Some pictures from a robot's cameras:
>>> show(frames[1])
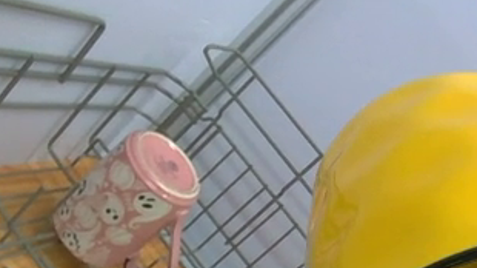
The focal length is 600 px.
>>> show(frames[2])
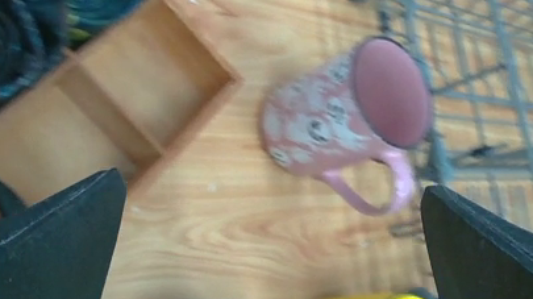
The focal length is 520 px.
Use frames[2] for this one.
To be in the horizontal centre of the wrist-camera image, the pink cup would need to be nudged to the left.
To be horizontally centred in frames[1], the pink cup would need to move right.
